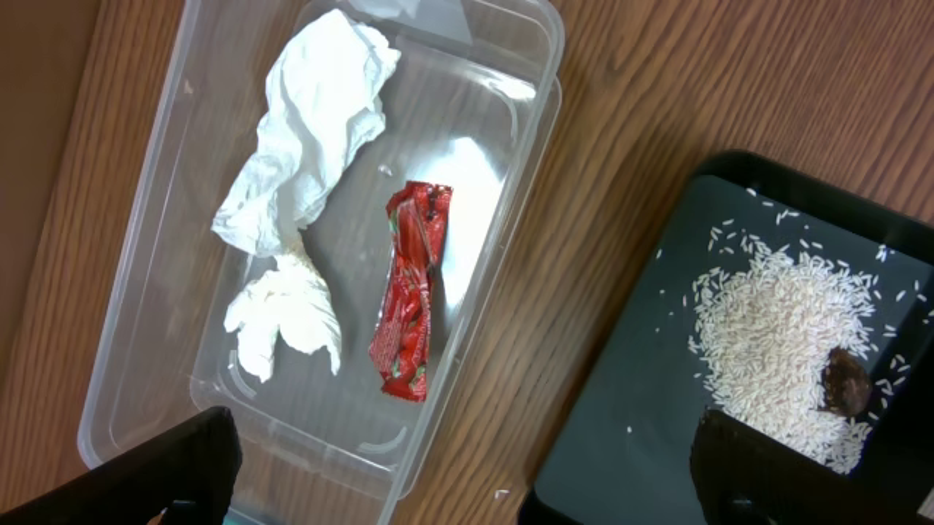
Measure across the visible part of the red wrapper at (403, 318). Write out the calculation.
Real size ≈ 13.5 cm
Endpoints: (394, 395), (421, 183)
Size in the image = √((421 − 394)² + (395 − 183)²) = 214 px
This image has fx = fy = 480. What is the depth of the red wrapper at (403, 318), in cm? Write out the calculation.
Depth = focal length × real size / size in the image = 480 × 13.5 / 214 = 30.3 cm
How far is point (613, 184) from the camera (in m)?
0.306
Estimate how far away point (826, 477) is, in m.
0.065
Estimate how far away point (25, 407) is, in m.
0.408
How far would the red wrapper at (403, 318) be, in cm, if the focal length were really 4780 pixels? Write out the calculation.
Depth = focal length × real size / size in the image = 4780 × 13.5 / 214 = 301.5 cm
